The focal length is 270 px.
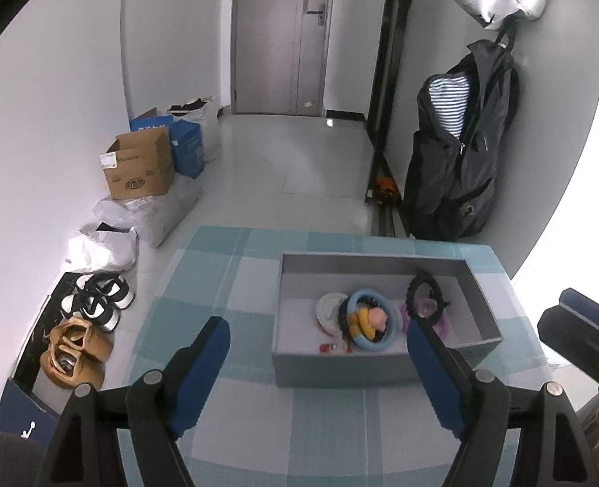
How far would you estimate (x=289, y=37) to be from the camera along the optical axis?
5.874ft

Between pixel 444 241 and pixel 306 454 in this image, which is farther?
pixel 444 241

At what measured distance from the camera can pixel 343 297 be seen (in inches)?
10.06

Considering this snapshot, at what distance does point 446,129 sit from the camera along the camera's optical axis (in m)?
0.417

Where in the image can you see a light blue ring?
[372, 320]

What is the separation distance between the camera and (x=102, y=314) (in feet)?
1.965

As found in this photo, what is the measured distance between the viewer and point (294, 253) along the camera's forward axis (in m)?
0.230

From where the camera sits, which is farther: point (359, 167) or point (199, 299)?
point (359, 167)

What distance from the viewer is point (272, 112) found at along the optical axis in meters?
2.278

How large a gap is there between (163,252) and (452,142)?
0.939 metres

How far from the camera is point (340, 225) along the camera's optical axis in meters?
1.061

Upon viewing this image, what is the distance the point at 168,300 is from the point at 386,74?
80.70 inches

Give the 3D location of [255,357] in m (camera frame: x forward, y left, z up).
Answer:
(0.217, 0.039, -0.098)

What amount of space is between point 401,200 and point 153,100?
1366 mm

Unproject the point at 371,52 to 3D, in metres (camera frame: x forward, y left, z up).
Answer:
(1.797, -0.566, 1.614)

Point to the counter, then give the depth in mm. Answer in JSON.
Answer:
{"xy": [238, 287], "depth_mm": 275}

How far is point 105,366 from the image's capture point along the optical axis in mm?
549

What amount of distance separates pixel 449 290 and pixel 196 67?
203.0cm

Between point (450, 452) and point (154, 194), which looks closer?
point (450, 452)

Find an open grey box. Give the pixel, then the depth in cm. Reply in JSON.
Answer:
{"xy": [388, 371], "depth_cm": 17.5}
